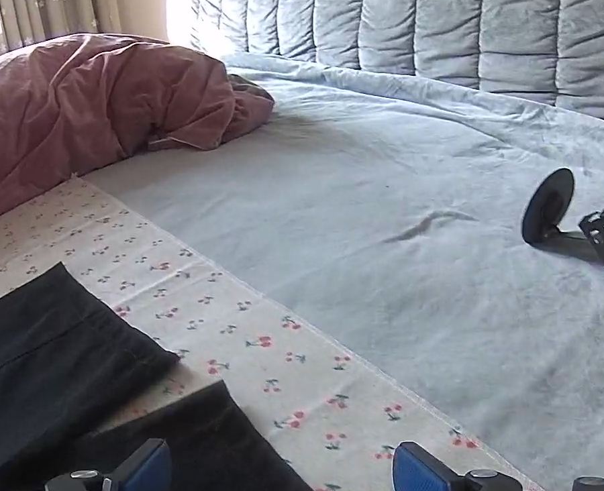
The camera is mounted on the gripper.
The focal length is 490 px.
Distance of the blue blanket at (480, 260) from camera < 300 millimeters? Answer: no
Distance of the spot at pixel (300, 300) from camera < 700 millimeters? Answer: yes
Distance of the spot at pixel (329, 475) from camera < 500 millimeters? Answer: yes
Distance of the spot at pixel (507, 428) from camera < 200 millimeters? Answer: no
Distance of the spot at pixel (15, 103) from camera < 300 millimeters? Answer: no
